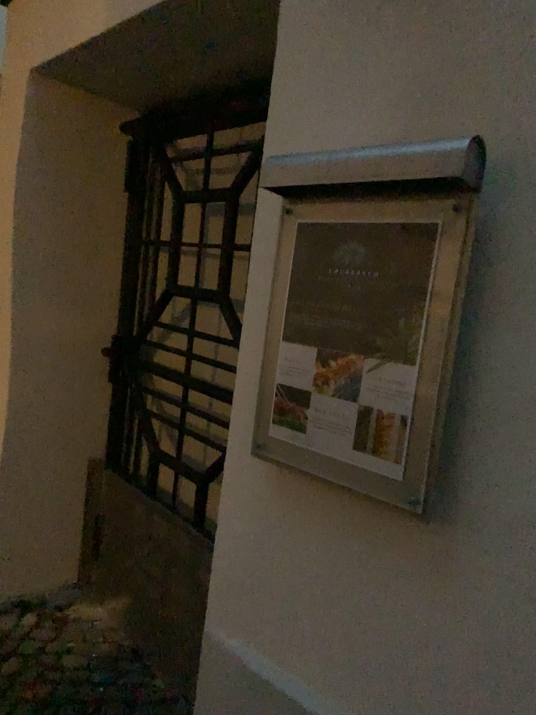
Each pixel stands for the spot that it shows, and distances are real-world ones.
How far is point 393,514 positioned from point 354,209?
53 cm

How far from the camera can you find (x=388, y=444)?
0.98 meters

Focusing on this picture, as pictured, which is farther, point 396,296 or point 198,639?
point 198,639

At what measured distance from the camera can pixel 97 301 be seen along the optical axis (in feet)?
8.25

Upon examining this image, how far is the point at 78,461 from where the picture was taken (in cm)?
256

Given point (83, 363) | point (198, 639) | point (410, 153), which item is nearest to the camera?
point (410, 153)

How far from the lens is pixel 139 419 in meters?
2.49

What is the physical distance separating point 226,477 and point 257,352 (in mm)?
296

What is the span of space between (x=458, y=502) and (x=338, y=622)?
35 centimetres

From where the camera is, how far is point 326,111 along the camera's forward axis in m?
1.13

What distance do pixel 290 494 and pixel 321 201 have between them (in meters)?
0.57

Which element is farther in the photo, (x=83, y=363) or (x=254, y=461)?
(x=83, y=363)

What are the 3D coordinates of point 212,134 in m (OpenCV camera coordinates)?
(-0.20, -0.79, 2.16)

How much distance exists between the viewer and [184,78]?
205 centimetres

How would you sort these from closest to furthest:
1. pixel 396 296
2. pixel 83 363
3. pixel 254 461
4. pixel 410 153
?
pixel 410 153 < pixel 396 296 < pixel 254 461 < pixel 83 363

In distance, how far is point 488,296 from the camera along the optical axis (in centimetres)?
92

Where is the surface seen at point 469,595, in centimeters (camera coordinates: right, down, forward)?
(32, 39, 94)

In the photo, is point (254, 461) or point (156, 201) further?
point (156, 201)

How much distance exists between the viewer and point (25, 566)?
249cm

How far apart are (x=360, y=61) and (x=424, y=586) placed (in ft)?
3.05

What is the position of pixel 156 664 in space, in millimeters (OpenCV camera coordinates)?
(-388, 1104, 2078)

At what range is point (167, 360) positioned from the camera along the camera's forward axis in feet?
7.72

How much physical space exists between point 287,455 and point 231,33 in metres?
1.24
